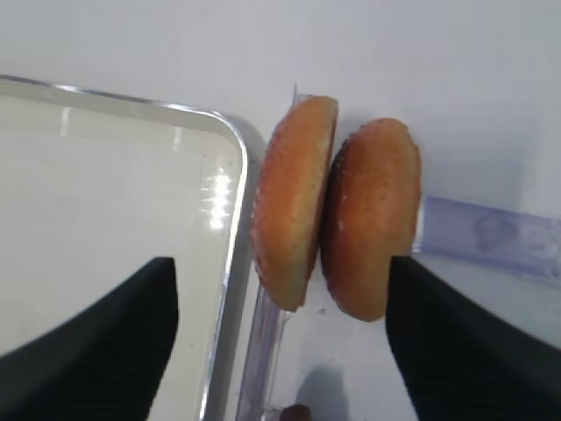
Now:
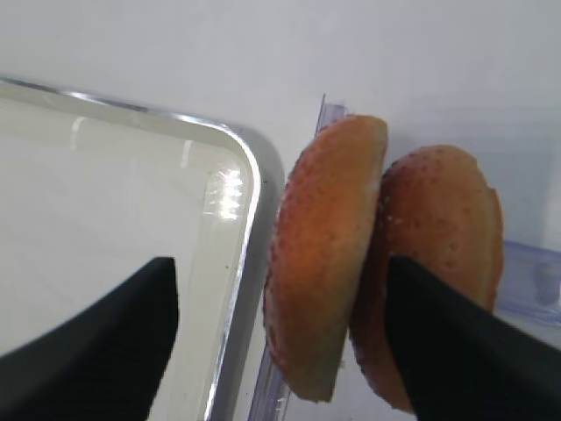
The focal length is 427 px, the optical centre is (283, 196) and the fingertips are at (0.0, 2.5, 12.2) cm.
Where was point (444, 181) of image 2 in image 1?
[381, 141]
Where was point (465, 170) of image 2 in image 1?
[395, 133]
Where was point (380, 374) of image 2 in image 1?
[344, 293]
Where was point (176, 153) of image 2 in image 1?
[170, 138]
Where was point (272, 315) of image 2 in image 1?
[257, 244]
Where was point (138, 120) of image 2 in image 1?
[136, 111]
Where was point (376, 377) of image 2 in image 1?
[342, 297]
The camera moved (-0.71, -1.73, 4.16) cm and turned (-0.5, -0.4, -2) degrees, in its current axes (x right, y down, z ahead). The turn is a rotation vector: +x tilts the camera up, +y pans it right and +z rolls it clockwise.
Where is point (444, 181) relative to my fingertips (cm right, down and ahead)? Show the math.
In image 1: (381, 141)
Lens distortion: small
Corrected for the turn = (381, 141) rotated by (0.5, 0.4, 2) degrees = (386, 141)
Disparity in x = 386 - 444 = -58 px
Pixels from centre = 386 - 283 = 103 px
Depth = (focal length × move right - pixels from centre × move ahead) / disparity = (427 × (-0.71) - 103 × 4.16) / (-58) = (-303.17 - 428.48) / (-58) = -731.65 / (-58) = 12.6 cm
Right of the camera = (x - centre x) × depth / focal length = (444 - 283) × 12.6 / 427 = 4.8 cm
Down from the camera = (y - centre y) × depth / focal length = (181 - 196) × 12.6 / 427 = -0.4 cm
Offset = (right, down, depth) - fingertips = (4.8, -0.4, 12.6) - (0.0, 2.5, 12.2) = (4.8, -2.9, 0.4) cm
If I closed now, would that point be between the fingertips? no
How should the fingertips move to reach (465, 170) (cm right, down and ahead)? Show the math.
In image 1: (395, 133)
Lens distortion: small
Corrected for the turn = (395, 133) rotated by (0.5, 0.4, 2) degrees = (401, 133)
Disparity in x = 401 - 465 = -64 px
Pixels from centre = 401 - 283 = 118 px
Depth = (focal length × move right - pixels from centre × move ahead) / disparity = (427 × (-0.71) - 118 × 4.16) / (-64) = (-303.17 - 490.88) / (-64) = -794.05 / (-64) = 12.4 cm
Right of the camera = (x - centre x) × depth / focal length = (465 - 283) × 12.4 / 427 = 5.3 cm
Down from the camera = (y - centre y) × depth / focal length = (170 - 196) × 12.4 / 427 = -0.8 cm
Offset = (right, down, depth) - fingertips = (5.3, -0.8, 12.4) - (0.0, 2.5, 12.2) = (5.3, -3.3, 0.2) cm
If I closed now, would that point be between the fingertips? no
